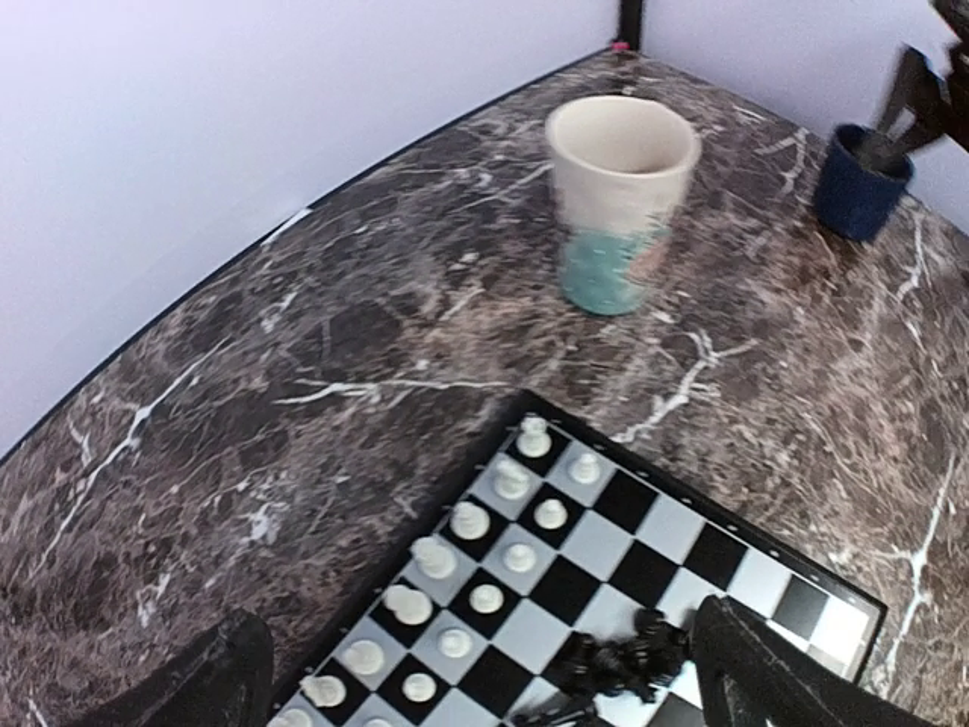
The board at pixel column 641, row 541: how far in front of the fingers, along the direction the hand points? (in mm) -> 148
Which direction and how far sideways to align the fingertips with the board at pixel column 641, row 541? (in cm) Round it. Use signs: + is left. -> -9
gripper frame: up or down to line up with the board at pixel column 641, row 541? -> down
